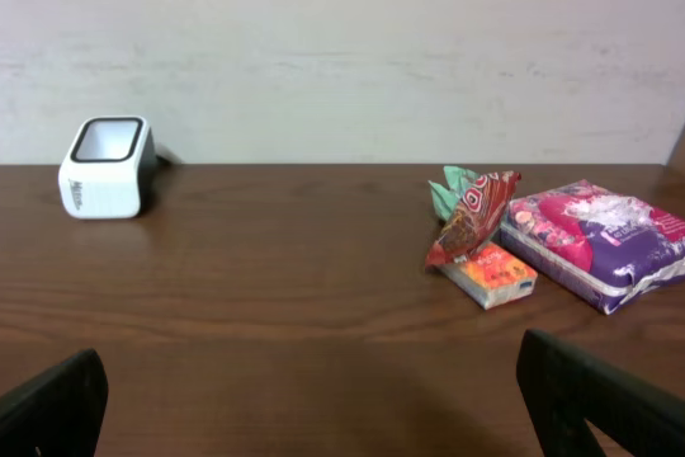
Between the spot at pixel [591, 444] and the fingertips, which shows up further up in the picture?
the fingertips
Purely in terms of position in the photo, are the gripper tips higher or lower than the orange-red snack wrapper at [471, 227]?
lower
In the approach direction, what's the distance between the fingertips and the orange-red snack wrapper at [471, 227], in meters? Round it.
0.27m
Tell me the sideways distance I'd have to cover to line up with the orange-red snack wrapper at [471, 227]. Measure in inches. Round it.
right: 6in
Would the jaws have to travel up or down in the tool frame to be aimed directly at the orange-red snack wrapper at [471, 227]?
down
